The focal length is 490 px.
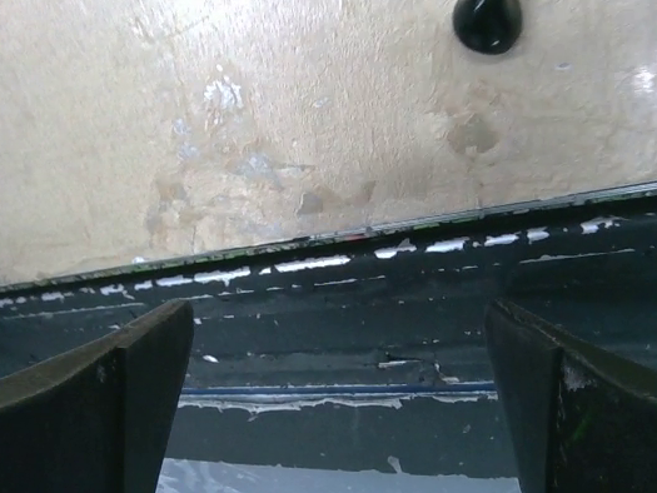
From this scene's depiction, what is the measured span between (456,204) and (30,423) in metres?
0.119

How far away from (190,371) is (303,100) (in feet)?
0.458

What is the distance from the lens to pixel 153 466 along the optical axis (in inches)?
4.70

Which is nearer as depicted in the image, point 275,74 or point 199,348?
point 275,74

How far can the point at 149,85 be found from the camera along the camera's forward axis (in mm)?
158

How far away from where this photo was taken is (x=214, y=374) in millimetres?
222

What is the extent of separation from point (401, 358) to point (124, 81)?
135 millimetres

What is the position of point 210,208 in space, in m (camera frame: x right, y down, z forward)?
(-0.042, -0.014, 0.177)

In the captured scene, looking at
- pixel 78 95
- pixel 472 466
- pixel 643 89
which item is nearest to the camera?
pixel 643 89

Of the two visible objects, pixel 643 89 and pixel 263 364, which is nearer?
pixel 643 89

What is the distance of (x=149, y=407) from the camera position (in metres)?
0.117

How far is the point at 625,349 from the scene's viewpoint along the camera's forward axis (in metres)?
0.152

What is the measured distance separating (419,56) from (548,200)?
55mm

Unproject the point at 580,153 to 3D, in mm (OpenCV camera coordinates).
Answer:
(67, -25, 130)

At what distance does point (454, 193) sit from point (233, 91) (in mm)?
73

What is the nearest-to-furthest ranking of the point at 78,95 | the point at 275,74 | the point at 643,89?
the point at 643,89, the point at 275,74, the point at 78,95

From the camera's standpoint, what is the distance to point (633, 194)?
0.131 metres

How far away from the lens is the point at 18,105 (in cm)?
17.8

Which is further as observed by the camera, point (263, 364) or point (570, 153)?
point (263, 364)

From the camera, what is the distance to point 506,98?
128mm

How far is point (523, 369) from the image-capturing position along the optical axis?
0.384ft

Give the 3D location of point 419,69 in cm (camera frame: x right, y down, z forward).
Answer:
(2.4, -4.7, 13.1)

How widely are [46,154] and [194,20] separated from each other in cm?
8.6
